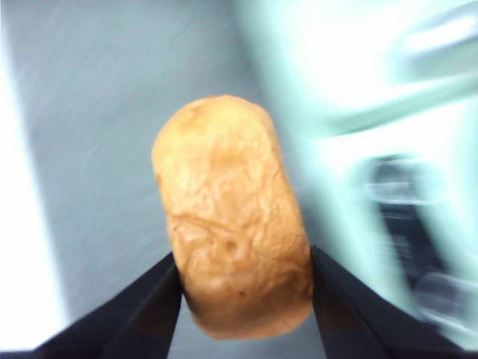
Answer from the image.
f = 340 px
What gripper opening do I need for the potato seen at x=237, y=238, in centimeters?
Something like 4.5 cm.
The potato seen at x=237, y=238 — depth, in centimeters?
Somewhere near 10.5 cm.
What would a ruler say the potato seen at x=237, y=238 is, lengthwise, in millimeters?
85 mm end to end.
